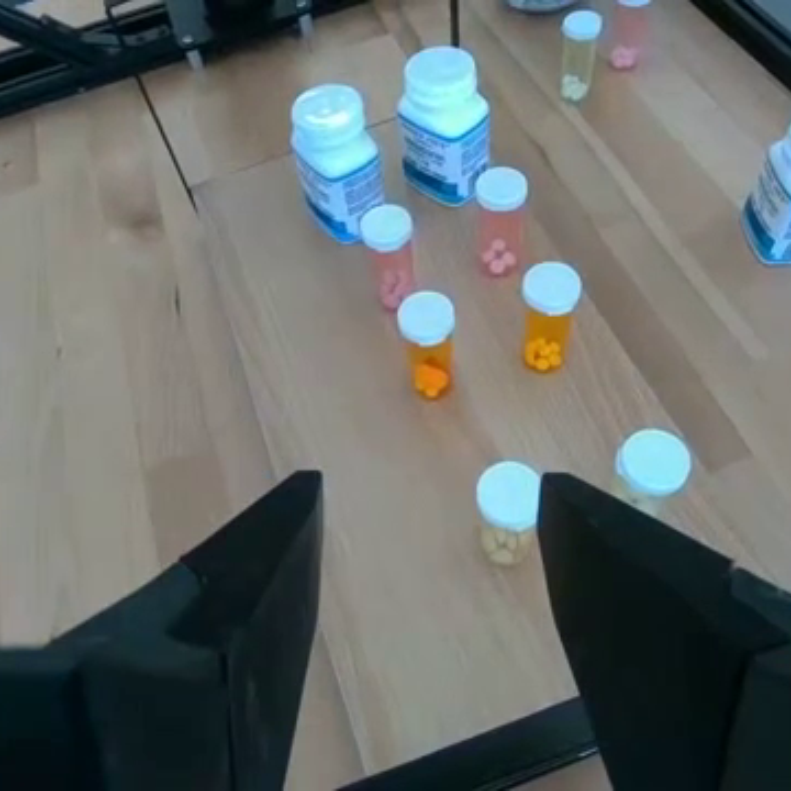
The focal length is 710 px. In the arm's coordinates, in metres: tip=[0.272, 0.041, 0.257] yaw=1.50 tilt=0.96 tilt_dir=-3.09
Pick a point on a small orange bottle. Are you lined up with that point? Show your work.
Small orange bottle: at (550, 277)
Where the gripper would land, going straight down: (485, 733)
Gap right in the picture ≈ 0.051 m
Gap up in the picture ≈ 0.186 m
Picture right, in the arm's axes = (cos(yaw), sin(yaw)) = (cos(1.50), sin(1.50)) = (0.071, 0.997)
Picture up, in the arm's axes = (-sin(yaw), cos(yaw)) = (-0.997, 0.071)
Move = gap right × picture right + gap up × picture up = 0.051 × (0.071, 0.997) + 0.186 × (-0.997, 0.071) = (-0.182, 0.064) m
Goal = tip + move = (0.272, 0.041) + (-0.182, 0.064) = (0.090, 0.105) m
Length of the move = √((-0.182)² + 0.064²) = 0.193 m
Lined up (within 0.02 m)? 0.193 ≥ 0.02, so no
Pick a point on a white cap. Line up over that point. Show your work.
White cap: at (653, 458)
Where the gripper would land, going straight down: (485, 733)
Gap right in the picture ≈ 0.078 m
Gap up in the picture ≈ 0.090 m
Picture right, in the arm's axes = (cos(yaw), sin(yaw)) = (cos(1.50), sin(1.50)) = (0.071, 0.997)
Picture up, in the arm's axes = (-sin(yaw), cos(yaw)) = (-0.997, 0.071)
Move = gap right × picture right + gap up × picture up = 0.078 × (0.071, 0.997) + 0.090 × (-0.997, 0.071) = (-0.084, 0.084) m
Goal = tip + move = (0.272, 0.041) + (-0.084, 0.084) = (0.188, 0.125) m
Length of the move = √((-0.084)² + 0.084²) = 0.119 m
Lined up to begin with (within 0.02 m)? 0.119 ≥ 0.02, so no
